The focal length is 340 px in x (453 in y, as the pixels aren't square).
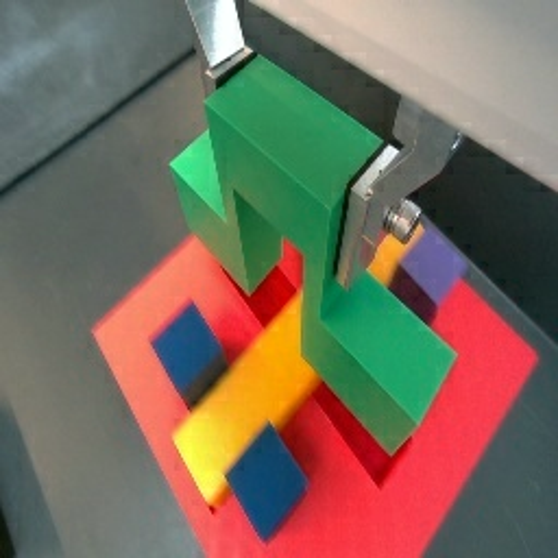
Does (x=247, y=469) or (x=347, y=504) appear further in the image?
(x=347, y=504)

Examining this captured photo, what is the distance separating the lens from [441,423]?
22.2cm

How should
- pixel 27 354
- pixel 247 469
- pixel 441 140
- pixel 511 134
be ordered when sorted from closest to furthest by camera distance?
1. pixel 511 134
2. pixel 441 140
3. pixel 247 469
4. pixel 27 354

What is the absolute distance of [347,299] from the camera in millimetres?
156

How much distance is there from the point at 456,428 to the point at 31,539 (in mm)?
314

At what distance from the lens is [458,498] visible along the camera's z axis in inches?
10.05

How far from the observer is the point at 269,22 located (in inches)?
16.71

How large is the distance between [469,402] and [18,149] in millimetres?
471

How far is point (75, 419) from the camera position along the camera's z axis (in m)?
0.285

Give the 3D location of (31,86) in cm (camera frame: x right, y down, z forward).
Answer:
(-26.7, -16.0, 37.3)

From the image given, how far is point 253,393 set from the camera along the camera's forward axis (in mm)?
206

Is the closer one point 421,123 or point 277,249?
point 421,123

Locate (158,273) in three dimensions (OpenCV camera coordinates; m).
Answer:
(-0.091, -0.003, 0.270)

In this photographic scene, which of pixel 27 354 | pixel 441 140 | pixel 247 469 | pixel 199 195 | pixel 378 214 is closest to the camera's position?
pixel 441 140

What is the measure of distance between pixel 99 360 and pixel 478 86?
320 mm

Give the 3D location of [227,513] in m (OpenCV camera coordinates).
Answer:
(-0.028, 0.109, 0.209)

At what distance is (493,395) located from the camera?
22.7 cm

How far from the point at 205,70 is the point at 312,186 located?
0.065m

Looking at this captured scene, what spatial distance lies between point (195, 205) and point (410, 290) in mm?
136

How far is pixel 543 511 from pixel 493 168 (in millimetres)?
198

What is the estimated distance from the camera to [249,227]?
17.8 centimetres

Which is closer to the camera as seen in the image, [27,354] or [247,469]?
[247,469]

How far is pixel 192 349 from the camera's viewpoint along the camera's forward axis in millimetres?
190
